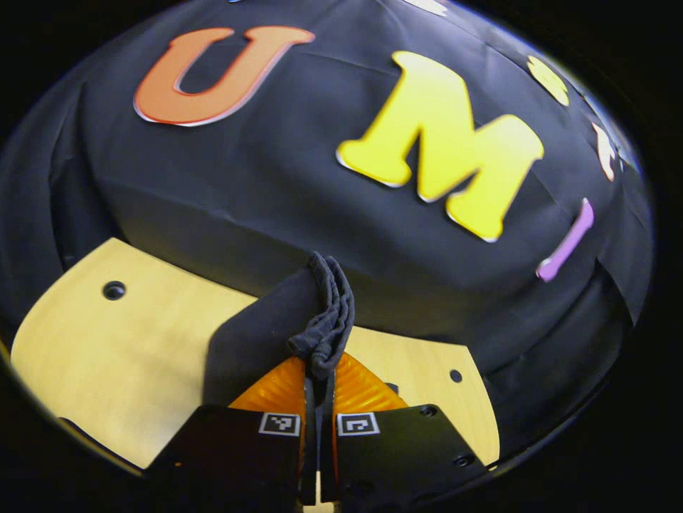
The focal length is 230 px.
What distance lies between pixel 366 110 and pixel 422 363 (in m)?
0.624

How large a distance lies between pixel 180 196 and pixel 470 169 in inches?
18.29

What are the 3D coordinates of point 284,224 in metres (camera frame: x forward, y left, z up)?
(0.332, 0.086, 0.056)

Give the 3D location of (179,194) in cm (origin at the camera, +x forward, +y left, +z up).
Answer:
(28.7, 25.7, 11.6)

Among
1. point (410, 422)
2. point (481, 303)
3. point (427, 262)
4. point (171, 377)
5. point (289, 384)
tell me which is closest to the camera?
point (410, 422)

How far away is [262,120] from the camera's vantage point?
248mm

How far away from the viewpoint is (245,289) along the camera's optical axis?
0.409m

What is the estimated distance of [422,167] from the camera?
0.974 feet

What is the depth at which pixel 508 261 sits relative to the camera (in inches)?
16.00

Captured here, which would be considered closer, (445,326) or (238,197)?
(238,197)

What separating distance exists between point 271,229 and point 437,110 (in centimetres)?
32.6

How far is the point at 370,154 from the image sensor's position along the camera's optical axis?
0.929ft

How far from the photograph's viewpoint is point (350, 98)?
238 millimetres

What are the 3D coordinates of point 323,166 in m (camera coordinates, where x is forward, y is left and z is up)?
(0.289, 0.023, 0.140)

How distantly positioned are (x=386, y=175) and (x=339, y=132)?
0.096 metres

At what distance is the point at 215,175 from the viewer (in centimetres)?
28.3

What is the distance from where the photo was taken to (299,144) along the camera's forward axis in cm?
27.1

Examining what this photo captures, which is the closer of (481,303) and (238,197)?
(238,197)

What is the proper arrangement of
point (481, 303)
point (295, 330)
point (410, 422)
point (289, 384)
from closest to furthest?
1. point (410, 422)
2. point (289, 384)
3. point (295, 330)
4. point (481, 303)

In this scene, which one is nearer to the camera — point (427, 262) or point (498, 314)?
point (427, 262)

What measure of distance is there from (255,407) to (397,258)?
34.0 cm

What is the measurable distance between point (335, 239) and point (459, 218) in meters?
0.212

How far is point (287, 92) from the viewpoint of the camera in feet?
0.746
